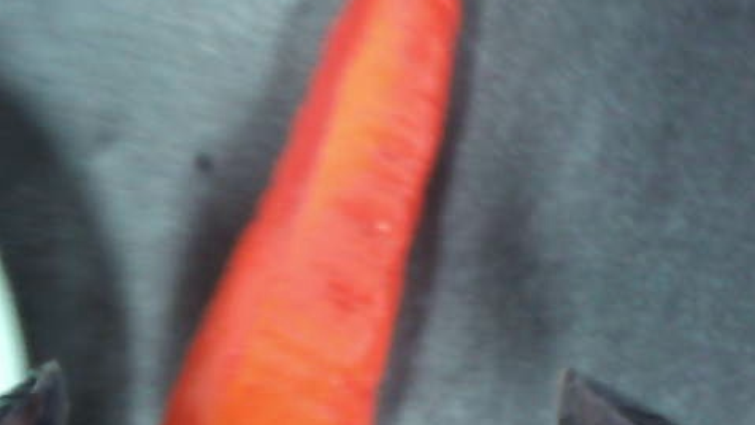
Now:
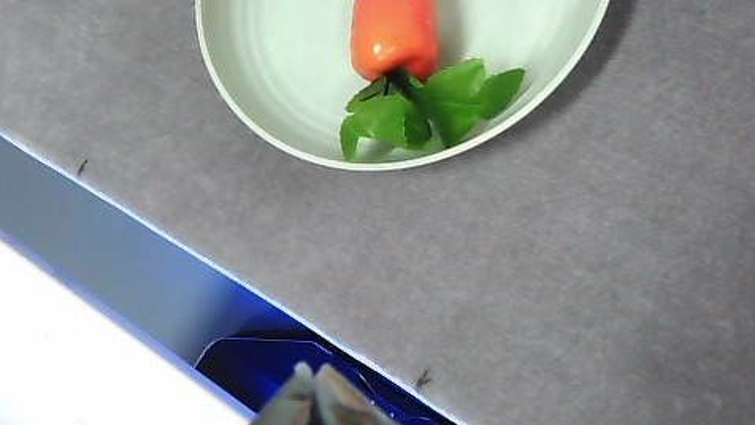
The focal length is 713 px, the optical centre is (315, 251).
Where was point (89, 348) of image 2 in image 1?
out of view
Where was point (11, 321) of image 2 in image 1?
out of view
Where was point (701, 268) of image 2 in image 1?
out of view
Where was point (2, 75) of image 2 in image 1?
out of view
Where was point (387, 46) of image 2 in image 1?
out of view
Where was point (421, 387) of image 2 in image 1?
out of view
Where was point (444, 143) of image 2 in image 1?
out of view
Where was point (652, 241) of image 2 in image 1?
out of view
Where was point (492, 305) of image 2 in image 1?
out of view
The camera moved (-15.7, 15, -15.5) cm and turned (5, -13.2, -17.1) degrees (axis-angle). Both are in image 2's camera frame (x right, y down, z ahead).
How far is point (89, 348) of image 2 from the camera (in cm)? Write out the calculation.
Same point in image 1: out of view, so can't triangulate
Depth by eye: about 38.3 cm
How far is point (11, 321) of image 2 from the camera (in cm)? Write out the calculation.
Same point in image 1: out of view, so can't triangulate
Depth by eye: about 40.6 cm
